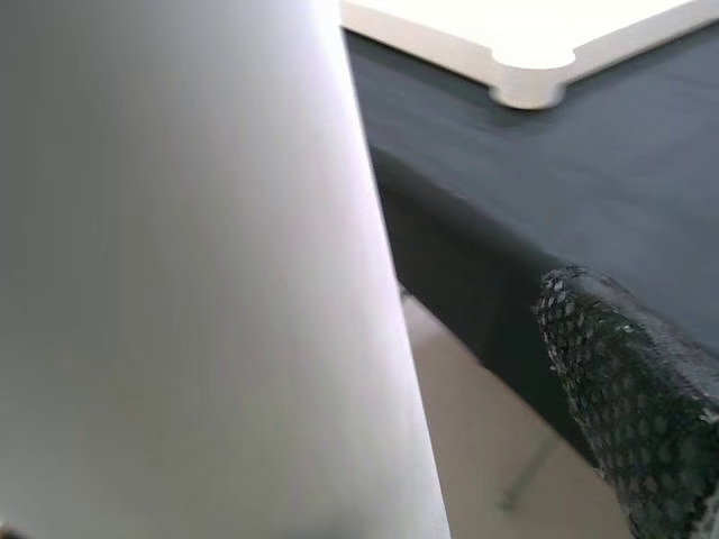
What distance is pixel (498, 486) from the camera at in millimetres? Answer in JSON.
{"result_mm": 789}
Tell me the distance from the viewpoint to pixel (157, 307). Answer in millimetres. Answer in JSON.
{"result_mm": 45}
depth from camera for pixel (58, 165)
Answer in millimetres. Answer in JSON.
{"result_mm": 37}
